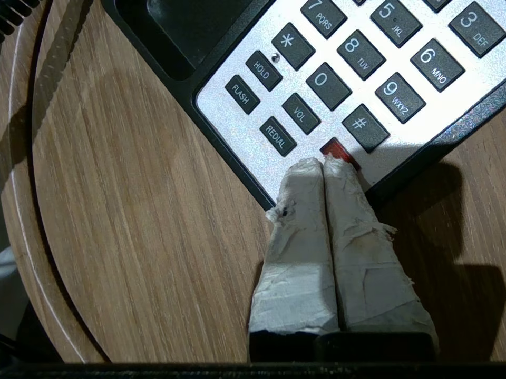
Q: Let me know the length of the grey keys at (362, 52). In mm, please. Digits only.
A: 15
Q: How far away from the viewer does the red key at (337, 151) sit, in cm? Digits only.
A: 12.6
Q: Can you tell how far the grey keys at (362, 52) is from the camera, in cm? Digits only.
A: 11.8
